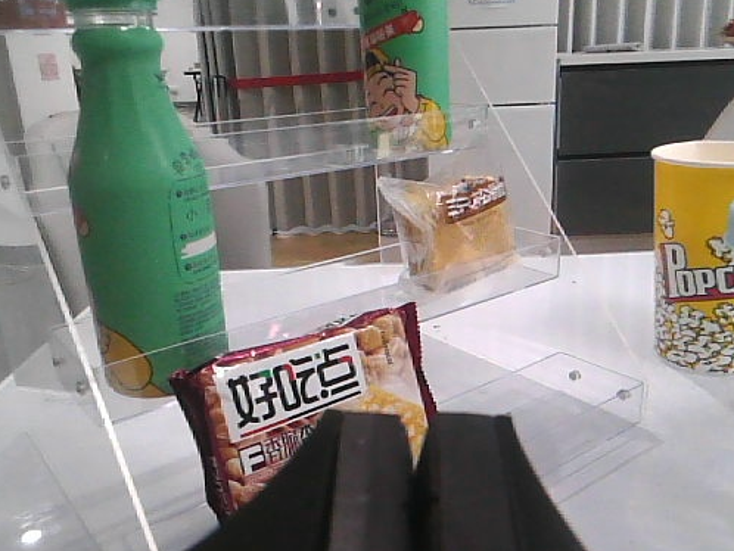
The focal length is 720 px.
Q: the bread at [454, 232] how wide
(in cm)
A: 8 cm
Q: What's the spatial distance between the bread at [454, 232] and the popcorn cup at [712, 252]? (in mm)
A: 217 mm
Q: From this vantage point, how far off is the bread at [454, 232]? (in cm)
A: 48 cm
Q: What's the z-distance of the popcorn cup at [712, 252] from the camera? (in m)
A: 0.56 m
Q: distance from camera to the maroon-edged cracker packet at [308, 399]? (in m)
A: 0.37 m
